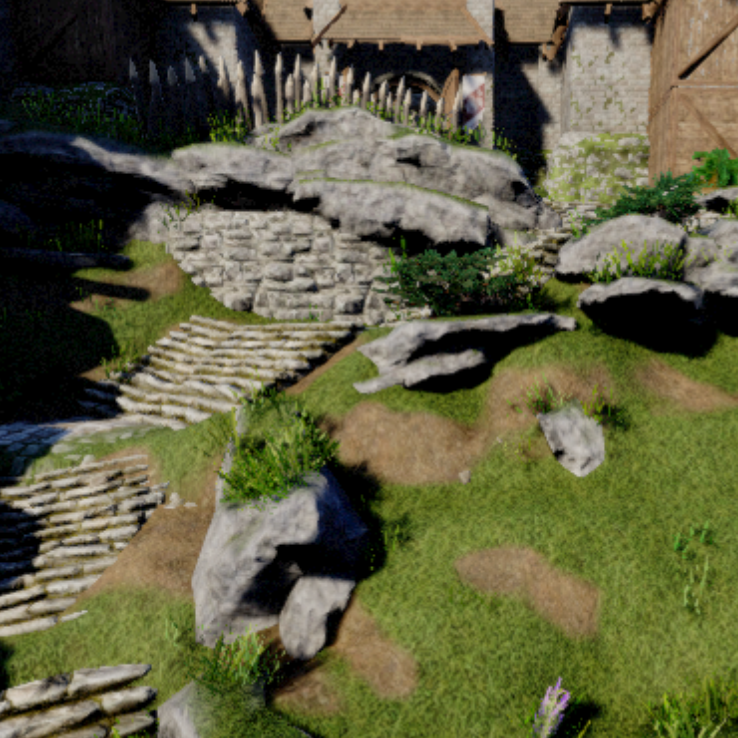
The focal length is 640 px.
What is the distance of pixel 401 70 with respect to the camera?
82.0 ft

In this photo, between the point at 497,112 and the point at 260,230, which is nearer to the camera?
the point at 260,230

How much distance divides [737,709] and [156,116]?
65.6ft

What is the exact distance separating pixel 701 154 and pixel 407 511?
52.4 feet

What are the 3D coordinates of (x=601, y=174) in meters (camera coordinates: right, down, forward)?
(8.53, -6.94, 23.42)

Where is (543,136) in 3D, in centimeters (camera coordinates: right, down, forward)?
(728, -929, 2692)

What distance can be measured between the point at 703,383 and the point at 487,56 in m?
18.3

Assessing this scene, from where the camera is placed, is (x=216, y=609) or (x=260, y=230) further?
(x=260, y=230)

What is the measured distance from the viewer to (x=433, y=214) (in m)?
16.5

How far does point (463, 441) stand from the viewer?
980 centimetres

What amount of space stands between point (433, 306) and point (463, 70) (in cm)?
1725

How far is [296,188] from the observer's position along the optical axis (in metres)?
17.3

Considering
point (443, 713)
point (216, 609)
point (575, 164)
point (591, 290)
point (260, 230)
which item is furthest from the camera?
point (575, 164)

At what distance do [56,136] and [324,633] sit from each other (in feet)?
46.1

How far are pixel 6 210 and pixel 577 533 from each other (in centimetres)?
1467

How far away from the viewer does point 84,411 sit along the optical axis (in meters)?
13.8

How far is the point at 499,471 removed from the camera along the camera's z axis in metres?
9.30

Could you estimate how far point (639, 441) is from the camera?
30.3ft

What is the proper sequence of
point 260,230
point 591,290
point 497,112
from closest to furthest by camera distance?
point 591,290, point 260,230, point 497,112

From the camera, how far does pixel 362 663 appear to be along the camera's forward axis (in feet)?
23.5

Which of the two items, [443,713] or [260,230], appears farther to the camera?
[260,230]

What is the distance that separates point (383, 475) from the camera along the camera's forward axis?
9.59m

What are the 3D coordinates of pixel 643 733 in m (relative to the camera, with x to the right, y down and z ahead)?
(3.07, 4.10, 6.30)
